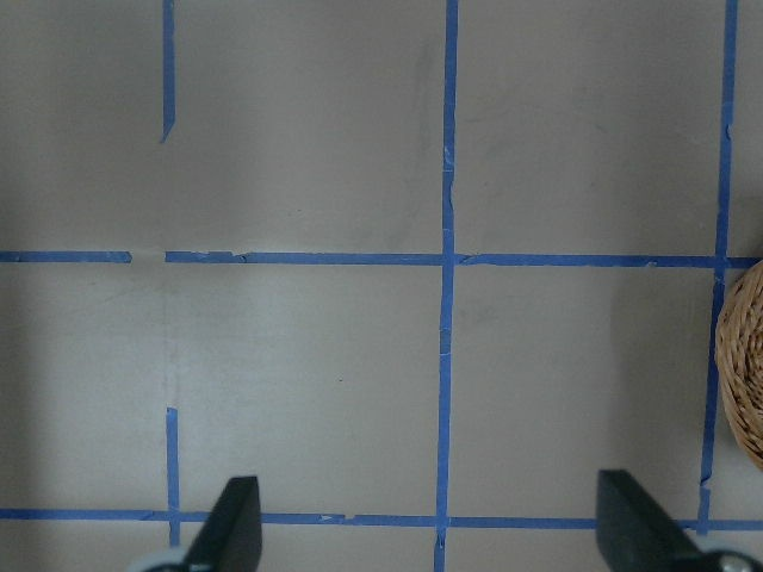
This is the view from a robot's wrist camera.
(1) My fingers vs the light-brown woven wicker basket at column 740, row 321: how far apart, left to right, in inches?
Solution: Just about 10 inches to the right.
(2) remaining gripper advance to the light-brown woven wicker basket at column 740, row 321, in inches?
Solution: 10 inches.
